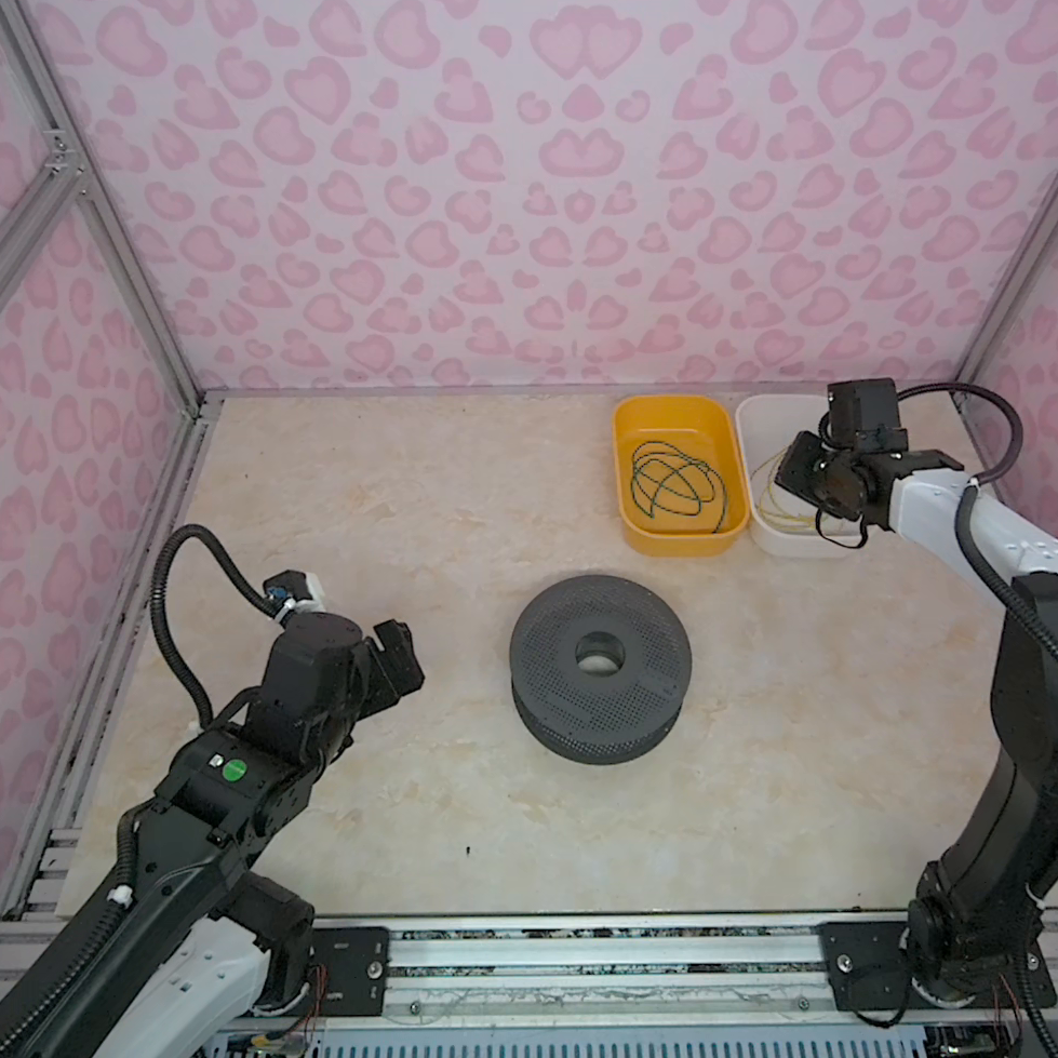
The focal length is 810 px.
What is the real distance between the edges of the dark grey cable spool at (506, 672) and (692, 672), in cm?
20.1
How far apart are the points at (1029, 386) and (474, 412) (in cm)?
78.2
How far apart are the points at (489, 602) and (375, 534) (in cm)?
18.9
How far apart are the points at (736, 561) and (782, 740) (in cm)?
23.3
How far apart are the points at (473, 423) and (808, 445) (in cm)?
50.1
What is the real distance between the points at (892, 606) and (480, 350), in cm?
66.2
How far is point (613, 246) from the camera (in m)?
1.08
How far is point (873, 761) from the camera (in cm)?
88.1
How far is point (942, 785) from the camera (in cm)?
85.7
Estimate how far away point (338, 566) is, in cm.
104.8
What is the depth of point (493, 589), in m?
1.01
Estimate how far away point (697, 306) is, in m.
1.15
